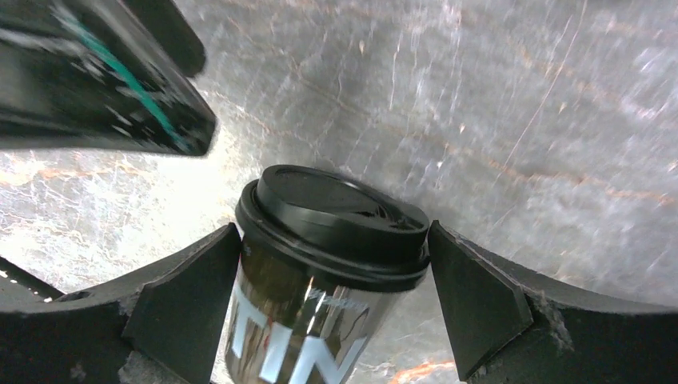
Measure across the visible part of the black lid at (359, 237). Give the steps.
Physical span ~ 8.3 cm
Edges: (242, 194), (428, 262)
Apparent span = sqrt((428 - 242)**2 + (262 - 194)**2) = 198 px
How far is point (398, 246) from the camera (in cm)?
13.2
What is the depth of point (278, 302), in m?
0.128
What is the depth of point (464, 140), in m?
0.199
